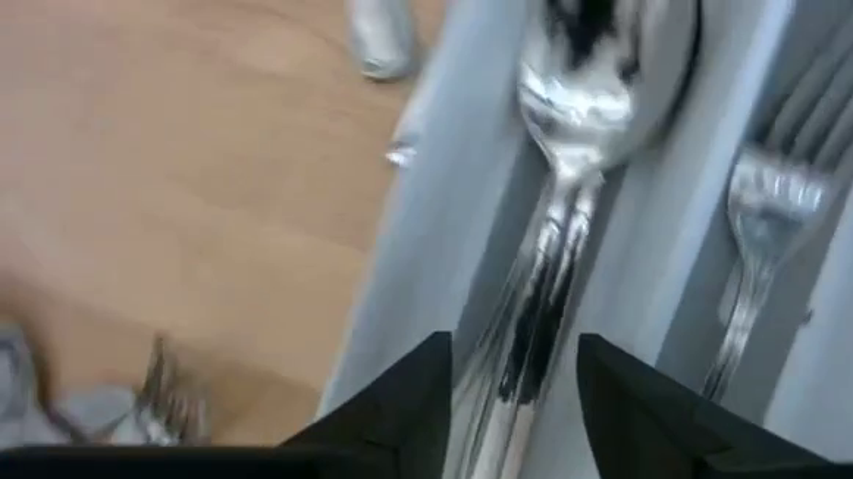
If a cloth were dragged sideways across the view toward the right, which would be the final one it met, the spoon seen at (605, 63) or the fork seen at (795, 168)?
the fork

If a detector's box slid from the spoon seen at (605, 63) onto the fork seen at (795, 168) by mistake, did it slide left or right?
right

